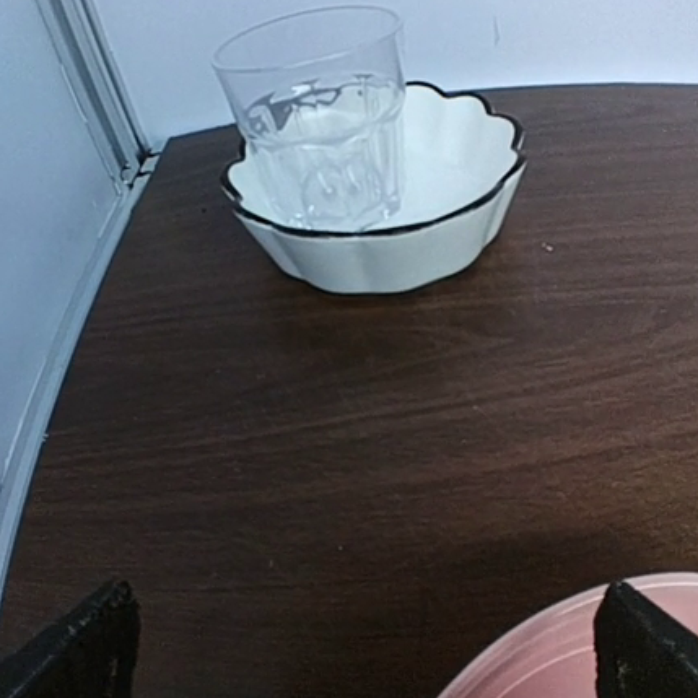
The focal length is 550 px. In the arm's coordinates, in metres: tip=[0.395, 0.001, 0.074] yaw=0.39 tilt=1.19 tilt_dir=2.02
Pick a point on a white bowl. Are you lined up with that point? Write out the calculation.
White bowl: at (466, 161)
Going straight down, the gripper lands at: (398, 669)
Error right in the image ≈ 0.046 m
Error up in the image ≈ 0.230 m
Image right, in the arm's axes = (cos(yaw), sin(yaw)) = (cos(0.39), sin(0.39)) = (0.925, 0.380)
Image up, in the arm's axes = (-sin(yaw), cos(yaw)) = (-0.380, 0.925)
Move = error right * image right + error up * image up = 0.046 * (0.925, 0.380) + 0.230 * (-0.380, 0.925) = (-0.045, 0.230) m
Target = tip + move = (0.395, 0.001) + (-0.045, 0.230) = (0.350, 0.231) m
Length of the move = sqrt((-0.045)^2 + 0.230^2) = 0.234 m
Lined up (within 0.02 m)? 0.234 >= 0.02, so no
